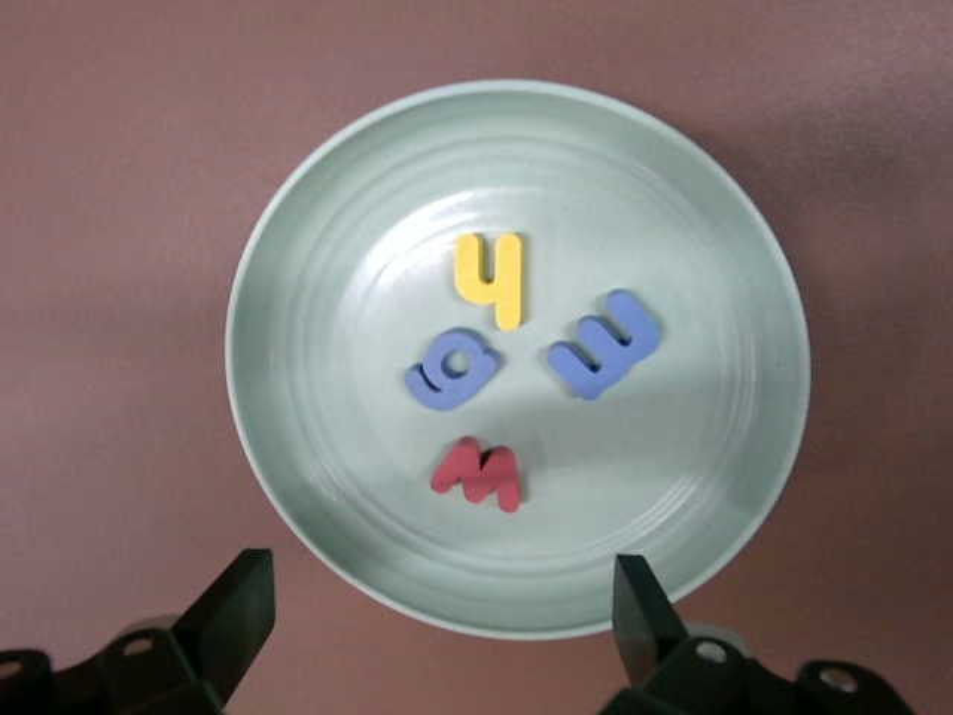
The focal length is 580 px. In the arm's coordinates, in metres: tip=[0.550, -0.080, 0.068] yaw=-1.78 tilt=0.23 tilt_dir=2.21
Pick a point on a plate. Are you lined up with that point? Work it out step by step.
Plate: pixel (666, 468)
Spot straight below the gripper: (478, 482)
Error right in the image ≈ 0.071 m
Error up in the image ≈ 0.007 m
Image right, in the arm's axes = (cos(yaw), sin(yaw)) = (cos(-1.78), sin(-1.78)) = (-0.208, -0.978)
Image up, in the arm's axes = (-sin(yaw), cos(yaw)) = (0.978, -0.208)
Move = error right · image right + error up · image up = 0.071 · (-0.208, -0.978) + 0.007 · (0.978, -0.208) = (-0.008, -0.071) m
Goal = tip + move = (0.550, -0.080) + (-0.008, -0.071) = (0.542, -0.151) m
Distance to move = √((-0.008)² + (-0.071)²) = 0.071 m
Lined up (within 0.02 m)? 0.071 ≥ 0.02, so no
